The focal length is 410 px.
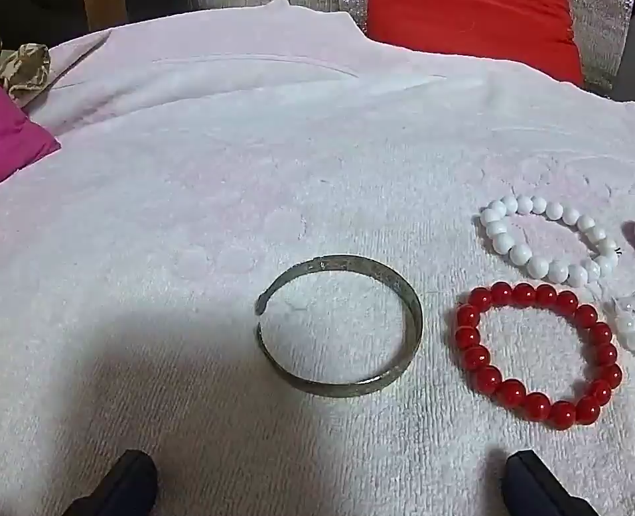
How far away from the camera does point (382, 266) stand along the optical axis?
0.159 m

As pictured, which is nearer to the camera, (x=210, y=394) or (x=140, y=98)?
(x=210, y=394)

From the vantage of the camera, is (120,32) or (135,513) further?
(120,32)

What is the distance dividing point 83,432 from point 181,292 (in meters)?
0.066

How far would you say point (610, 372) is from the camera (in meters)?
0.109

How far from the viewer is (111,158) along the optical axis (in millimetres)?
273

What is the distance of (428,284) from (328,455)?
7.7 centimetres

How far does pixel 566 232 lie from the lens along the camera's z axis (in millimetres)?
176

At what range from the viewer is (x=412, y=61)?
1.489 feet

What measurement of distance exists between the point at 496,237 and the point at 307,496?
0.435ft

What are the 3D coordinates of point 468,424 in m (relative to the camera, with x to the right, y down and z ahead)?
(0.045, 0.047, 0.106)

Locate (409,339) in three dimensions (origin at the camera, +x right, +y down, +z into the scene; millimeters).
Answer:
(31, 27, 132)

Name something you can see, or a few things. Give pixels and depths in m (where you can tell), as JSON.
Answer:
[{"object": "white bead bracelet", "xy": [548, 239]}, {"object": "metal cuff bangle", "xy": [339, 325]}, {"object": "red bead bracelet", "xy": [538, 354]}, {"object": "pale pink terry towel", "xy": [328, 162], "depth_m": 0.227}]

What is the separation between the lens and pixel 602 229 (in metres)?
0.177

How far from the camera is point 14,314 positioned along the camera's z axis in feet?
0.488

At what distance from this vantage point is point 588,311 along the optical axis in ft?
0.425

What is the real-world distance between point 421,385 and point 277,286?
6.5 centimetres

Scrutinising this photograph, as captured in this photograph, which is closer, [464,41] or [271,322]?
[271,322]
